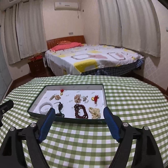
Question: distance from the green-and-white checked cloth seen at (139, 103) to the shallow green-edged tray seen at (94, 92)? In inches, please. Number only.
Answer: 9.4

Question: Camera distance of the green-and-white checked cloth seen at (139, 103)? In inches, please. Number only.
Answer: 11.7

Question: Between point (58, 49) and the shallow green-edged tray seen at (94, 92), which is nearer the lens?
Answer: shallow green-edged tray seen at (94, 92)

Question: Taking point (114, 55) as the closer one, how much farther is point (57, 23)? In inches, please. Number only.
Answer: 40.0

